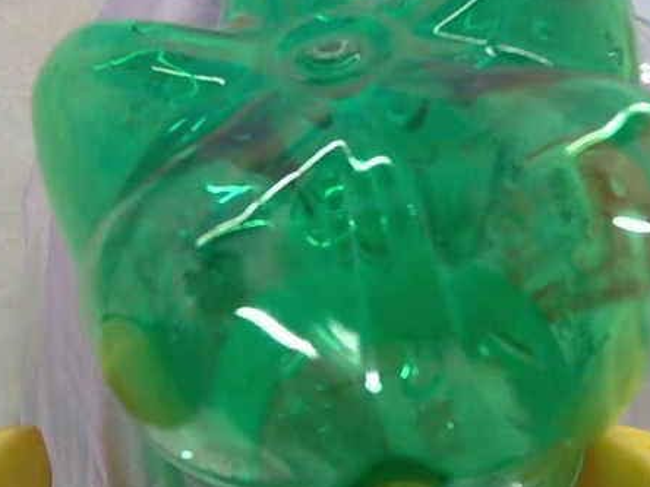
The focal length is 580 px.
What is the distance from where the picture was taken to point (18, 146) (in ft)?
1.203

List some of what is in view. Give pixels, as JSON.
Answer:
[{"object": "bag", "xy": [65, 370]}]

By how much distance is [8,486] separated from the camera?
0.262ft

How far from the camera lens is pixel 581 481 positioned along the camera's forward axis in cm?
9.3

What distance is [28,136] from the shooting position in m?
0.373

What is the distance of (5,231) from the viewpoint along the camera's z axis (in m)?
0.340

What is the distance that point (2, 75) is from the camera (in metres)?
0.382

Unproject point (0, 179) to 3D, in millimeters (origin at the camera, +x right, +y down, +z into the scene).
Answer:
(-203, -40, 351)

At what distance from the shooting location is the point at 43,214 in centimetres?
35.8

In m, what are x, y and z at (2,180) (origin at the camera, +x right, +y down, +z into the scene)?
(-0.203, -0.040, 0.351)

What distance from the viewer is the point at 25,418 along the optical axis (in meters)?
0.303
